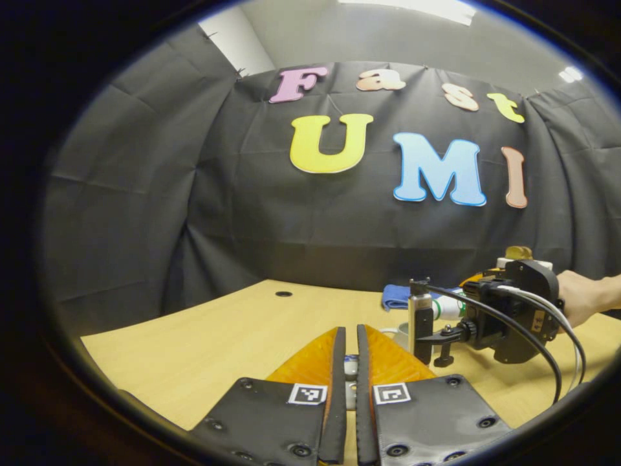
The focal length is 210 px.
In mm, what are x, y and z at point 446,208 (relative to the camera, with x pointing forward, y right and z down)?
(635, 493, -110)

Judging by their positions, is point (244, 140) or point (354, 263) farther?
point (244, 140)

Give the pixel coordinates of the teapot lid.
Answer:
[350, 367]

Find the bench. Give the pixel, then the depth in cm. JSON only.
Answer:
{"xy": [223, 336], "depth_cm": 35.4}

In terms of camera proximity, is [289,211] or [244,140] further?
[244,140]

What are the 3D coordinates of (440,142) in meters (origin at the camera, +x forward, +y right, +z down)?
(0.651, 0.510, -0.433)

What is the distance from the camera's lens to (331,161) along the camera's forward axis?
771mm

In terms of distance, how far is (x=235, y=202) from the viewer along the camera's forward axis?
861 millimetres

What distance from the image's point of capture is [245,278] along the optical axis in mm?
900

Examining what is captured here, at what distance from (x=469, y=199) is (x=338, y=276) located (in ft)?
2.047

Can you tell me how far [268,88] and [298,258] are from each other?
1084 mm

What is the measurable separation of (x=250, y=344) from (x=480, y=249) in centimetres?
82.1

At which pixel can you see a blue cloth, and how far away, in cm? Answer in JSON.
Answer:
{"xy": [398, 296], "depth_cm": 56.9}

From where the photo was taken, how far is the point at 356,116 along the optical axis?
0.763 m

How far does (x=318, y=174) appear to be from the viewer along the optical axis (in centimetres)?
78.1

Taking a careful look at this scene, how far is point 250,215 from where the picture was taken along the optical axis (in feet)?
2.774

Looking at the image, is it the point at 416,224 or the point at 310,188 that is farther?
the point at 310,188

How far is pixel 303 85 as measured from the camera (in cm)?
86.6

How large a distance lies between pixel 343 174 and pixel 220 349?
0.733 metres

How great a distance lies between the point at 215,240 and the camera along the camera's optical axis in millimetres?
883
